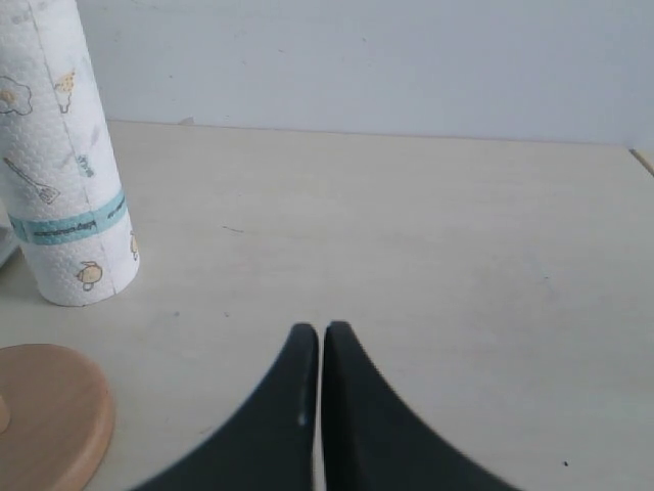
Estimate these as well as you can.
### Could you estimate how far the point at 236,261 is from the camera, in centimeters? A rough figure will do.
46 cm.

### Which of these is closer to the viewer: the point at 582,370 or the point at 215,223?
The point at 582,370.

### Is the point at 578,443 further away from the camera than the point at 535,299? Reply YES or NO.
NO.

### What depth would a depth sensor at the camera report for the point at 107,174, in centimeters? A rough figure will do.
38 cm.

